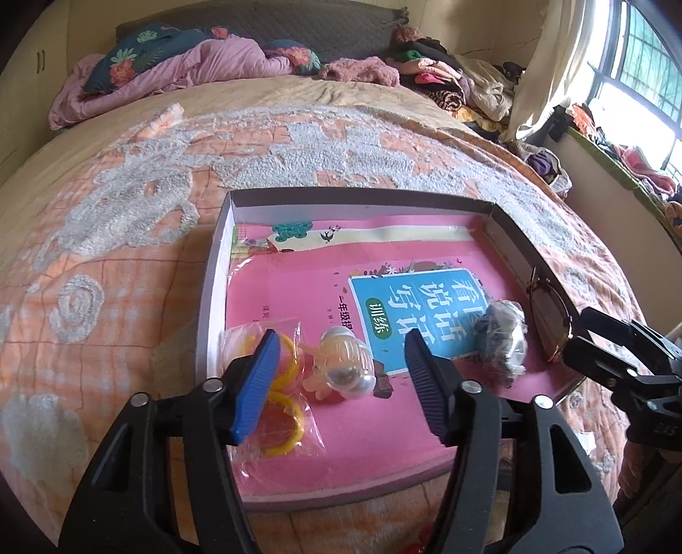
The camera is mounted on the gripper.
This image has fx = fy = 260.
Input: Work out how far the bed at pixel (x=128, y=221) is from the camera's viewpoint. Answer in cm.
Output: Maybe 21.5 centimetres.
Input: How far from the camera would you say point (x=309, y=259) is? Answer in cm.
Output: 21.6 centimetres.
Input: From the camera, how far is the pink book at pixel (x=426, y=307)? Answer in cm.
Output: 19.6 centimetres or so.
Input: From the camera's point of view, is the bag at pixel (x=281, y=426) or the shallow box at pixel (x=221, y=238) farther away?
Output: The shallow box.
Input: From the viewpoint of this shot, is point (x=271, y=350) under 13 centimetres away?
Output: yep
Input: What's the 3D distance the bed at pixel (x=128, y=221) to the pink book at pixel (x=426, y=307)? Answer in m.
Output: approx 0.312 metres
